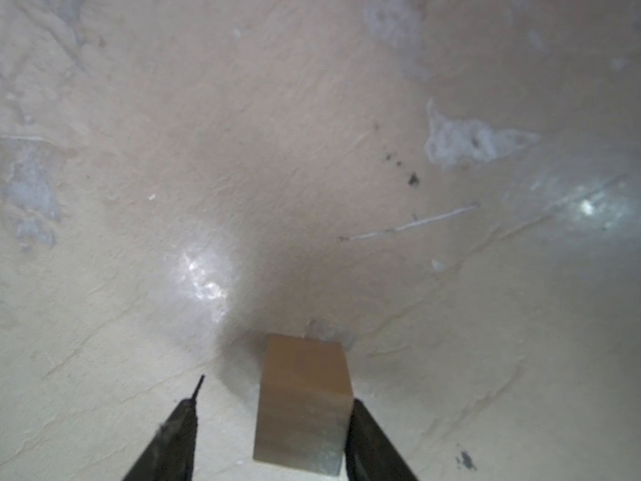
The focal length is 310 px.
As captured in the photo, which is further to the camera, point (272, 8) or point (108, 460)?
point (108, 460)

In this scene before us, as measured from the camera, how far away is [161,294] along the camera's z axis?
0.101 metres

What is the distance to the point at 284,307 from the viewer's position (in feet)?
0.340

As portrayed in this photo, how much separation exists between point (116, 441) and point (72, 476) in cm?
2.8

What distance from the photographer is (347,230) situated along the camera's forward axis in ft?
0.327

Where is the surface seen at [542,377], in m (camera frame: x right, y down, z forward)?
(0.070, 0.041, 0.113)

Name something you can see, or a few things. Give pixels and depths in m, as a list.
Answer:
- tan cube (305,403): 0.084 m

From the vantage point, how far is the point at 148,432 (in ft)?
0.366

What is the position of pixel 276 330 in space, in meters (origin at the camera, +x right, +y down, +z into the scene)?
(-0.015, 0.029, 0.105)

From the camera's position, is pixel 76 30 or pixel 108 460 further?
pixel 108 460

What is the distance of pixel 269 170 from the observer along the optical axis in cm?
9.5

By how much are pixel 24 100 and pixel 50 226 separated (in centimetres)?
3.8

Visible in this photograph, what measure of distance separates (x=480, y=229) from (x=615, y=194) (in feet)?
0.116

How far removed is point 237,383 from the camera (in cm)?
10.9

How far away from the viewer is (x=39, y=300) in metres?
0.099

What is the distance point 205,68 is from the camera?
0.088 meters

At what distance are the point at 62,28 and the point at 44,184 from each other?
0.147 ft
